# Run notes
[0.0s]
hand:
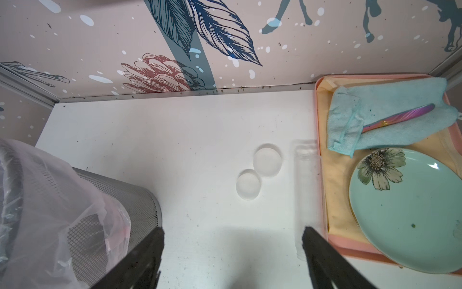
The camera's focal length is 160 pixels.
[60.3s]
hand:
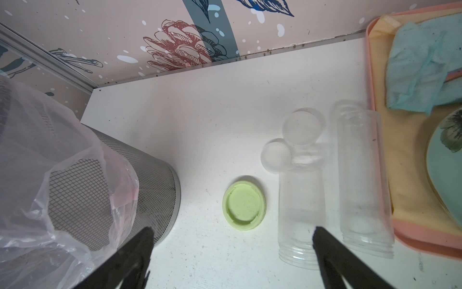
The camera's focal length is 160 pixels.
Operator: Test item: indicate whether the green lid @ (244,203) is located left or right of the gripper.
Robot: Hmm, right.
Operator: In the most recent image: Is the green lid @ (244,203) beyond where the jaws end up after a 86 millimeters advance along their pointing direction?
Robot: Yes.
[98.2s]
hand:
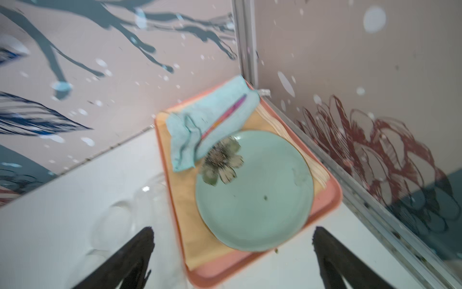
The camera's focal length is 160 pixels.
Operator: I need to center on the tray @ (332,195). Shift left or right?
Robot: It's right for the tray @ (332,195).
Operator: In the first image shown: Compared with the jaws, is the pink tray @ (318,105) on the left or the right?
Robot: Easy: right.
